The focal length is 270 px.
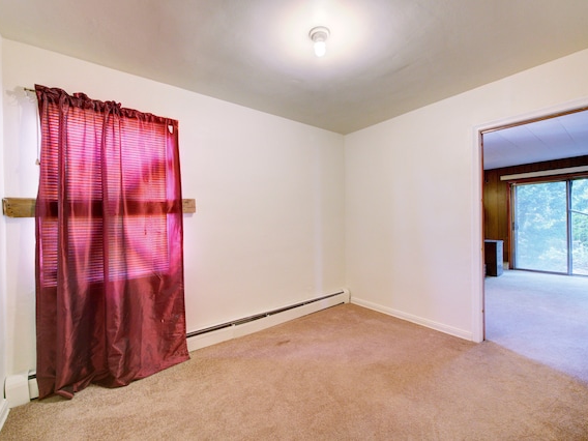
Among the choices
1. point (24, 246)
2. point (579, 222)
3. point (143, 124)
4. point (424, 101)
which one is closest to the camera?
point (24, 246)

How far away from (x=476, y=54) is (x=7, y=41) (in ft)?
10.6

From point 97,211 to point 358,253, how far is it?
2912 mm

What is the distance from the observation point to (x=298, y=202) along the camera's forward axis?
11.0ft

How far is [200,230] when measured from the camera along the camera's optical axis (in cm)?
259

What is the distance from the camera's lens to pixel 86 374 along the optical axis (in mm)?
1958

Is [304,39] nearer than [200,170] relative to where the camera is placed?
Yes

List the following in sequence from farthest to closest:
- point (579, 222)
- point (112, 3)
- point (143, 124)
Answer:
point (579, 222) > point (143, 124) > point (112, 3)

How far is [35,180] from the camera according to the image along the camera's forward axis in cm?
190

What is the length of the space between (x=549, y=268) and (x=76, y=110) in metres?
8.12

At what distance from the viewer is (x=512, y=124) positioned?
231cm

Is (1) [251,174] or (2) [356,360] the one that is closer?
(2) [356,360]

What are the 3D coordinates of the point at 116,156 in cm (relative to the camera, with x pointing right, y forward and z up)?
(-133, 206, 48)

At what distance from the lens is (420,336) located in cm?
266

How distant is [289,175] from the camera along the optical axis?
129 inches

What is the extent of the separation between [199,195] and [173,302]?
98 centimetres

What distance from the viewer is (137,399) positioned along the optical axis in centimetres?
183

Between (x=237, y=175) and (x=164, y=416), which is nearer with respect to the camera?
(x=164, y=416)

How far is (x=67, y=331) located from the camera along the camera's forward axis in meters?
1.85

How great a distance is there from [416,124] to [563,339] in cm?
258

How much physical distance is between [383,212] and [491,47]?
6.16 ft

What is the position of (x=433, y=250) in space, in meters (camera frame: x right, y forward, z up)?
(1.50, 2.86, -0.32)

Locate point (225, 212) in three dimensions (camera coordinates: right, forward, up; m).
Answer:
(-0.69, 2.75, 0.08)
